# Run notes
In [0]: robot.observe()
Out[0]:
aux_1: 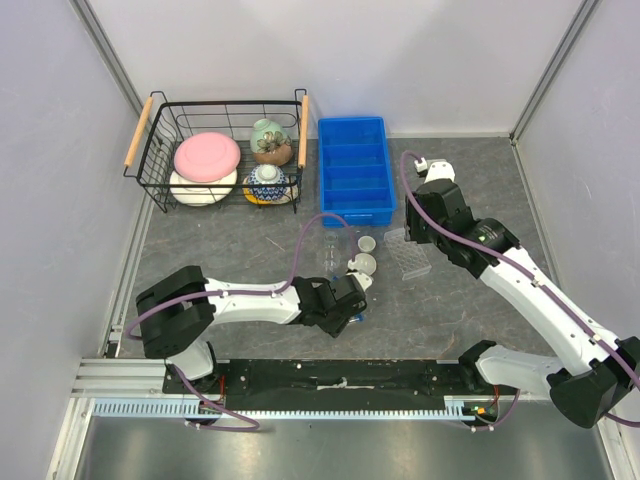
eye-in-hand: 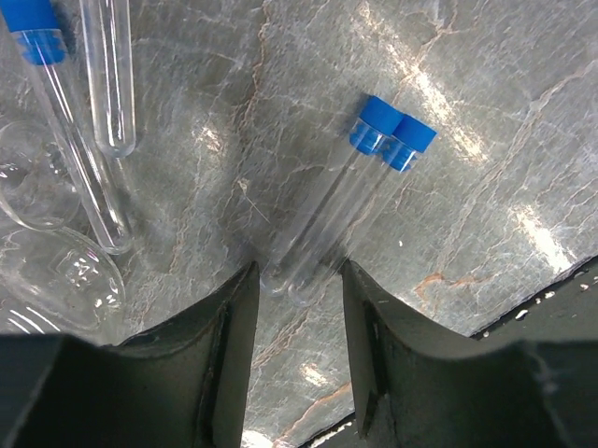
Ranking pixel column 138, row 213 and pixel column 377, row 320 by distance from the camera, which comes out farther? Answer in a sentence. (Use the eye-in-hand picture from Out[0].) That's pixel column 138, row 213.
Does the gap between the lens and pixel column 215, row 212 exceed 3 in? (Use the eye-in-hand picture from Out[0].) yep
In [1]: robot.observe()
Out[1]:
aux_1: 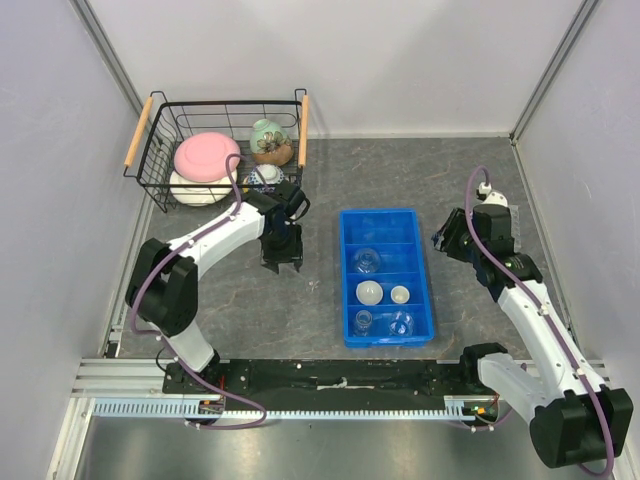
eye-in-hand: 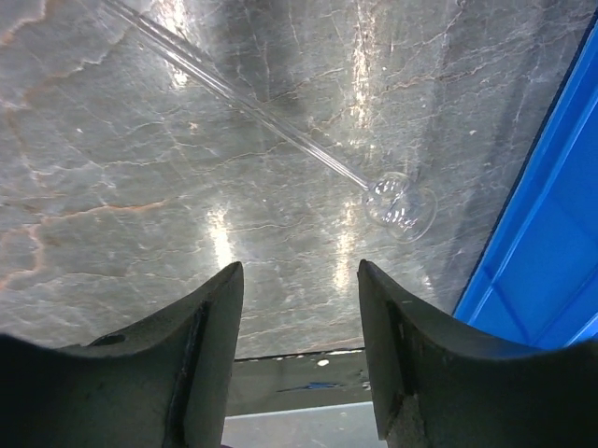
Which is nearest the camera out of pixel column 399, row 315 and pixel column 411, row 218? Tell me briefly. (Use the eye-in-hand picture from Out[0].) Should be pixel column 399, row 315.
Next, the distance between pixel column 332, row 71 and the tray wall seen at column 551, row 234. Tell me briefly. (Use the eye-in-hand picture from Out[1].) Just about 5.7 in.
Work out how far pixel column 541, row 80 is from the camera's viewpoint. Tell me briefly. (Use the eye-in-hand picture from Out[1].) Roughly 6.9 in from the viewpoint.
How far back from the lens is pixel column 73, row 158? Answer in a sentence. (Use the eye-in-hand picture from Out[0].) The depth is 5.1 in.
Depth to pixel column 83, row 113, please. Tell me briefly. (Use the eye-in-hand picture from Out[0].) Depth: 4.8 in.
